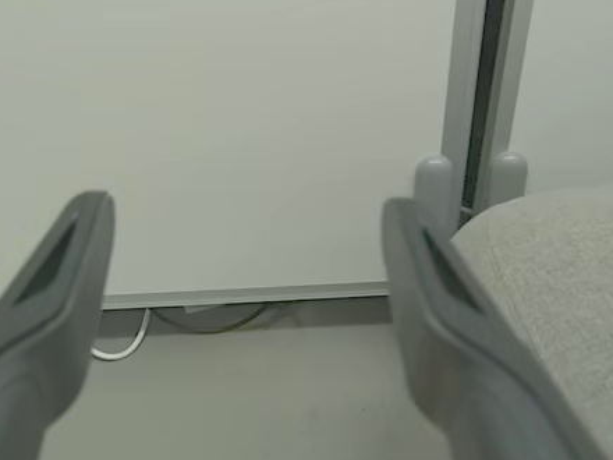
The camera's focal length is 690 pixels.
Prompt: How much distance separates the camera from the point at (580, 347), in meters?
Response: 0.335

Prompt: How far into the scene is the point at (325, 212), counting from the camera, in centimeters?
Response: 76.0

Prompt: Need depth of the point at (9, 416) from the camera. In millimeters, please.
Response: 70

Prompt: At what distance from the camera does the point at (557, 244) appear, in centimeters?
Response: 40.6

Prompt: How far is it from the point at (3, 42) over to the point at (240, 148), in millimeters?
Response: 254

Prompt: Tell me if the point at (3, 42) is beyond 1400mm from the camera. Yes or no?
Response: No

